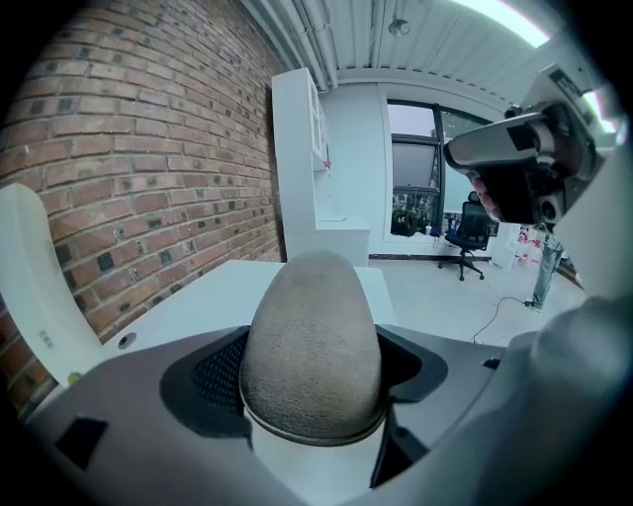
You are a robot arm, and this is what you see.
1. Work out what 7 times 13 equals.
7 times 13 equals 91.
2. Which one is more in the foreground, pixel (328, 248) or pixel (358, 182)?
pixel (328, 248)
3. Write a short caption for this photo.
Wide-angle robot-camera view of a bright, brick-walled room
4. Pixel (420, 222) or the spot at (312, 341): which one is nearer the camera?
the spot at (312, 341)
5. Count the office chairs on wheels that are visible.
There is one office chair on wheels.
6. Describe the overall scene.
A fisheye view shows a bright indoor room with a brick wall on the left, a tall white cabinet and a window at the back. A large grey, rounded object sits in the foreground in front of a white surface, with a dark office chair near the window. Part of a mechanical device reaches in from the right.
